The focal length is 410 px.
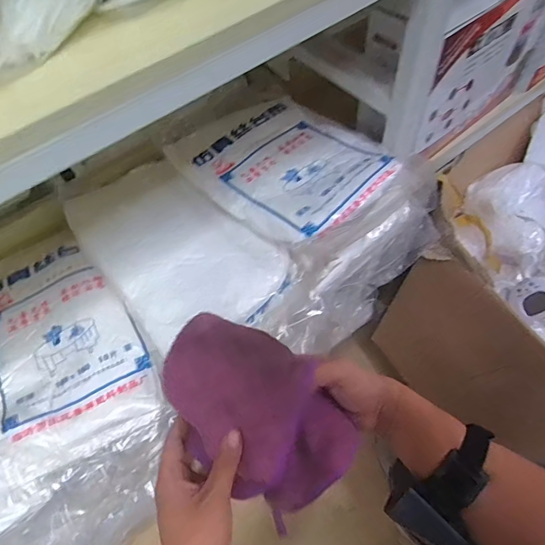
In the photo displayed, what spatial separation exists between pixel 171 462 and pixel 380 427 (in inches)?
7.89

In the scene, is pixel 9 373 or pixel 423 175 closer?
pixel 9 373

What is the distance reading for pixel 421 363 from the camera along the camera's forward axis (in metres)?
0.803

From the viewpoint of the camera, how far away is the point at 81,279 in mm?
589

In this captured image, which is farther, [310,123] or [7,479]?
[310,123]

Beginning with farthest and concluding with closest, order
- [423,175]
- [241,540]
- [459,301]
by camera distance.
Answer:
[241,540] > [459,301] > [423,175]

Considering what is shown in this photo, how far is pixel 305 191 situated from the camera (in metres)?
0.580

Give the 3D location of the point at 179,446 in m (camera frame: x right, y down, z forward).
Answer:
(-0.089, 0.166, 0.396)

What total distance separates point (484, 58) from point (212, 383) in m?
0.606

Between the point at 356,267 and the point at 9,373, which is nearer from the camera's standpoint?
the point at 9,373

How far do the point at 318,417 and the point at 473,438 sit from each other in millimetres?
145

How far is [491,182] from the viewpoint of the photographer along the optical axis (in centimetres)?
95.3

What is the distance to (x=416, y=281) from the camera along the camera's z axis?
0.732m

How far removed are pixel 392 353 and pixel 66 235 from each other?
66.2 cm

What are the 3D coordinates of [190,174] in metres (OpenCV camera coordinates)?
(-0.126, -0.151, 0.635)

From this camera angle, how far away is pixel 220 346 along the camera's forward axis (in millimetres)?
405

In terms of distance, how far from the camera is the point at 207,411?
39.3cm

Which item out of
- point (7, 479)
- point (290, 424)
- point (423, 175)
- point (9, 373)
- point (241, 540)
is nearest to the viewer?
point (290, 424)

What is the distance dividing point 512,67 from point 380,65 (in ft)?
0.989

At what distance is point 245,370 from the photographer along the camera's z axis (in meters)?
0.388

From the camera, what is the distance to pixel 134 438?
1.626ft

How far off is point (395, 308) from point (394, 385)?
43.7cm

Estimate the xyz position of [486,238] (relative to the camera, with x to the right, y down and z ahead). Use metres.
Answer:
(0.490, -0.078, 0.948)
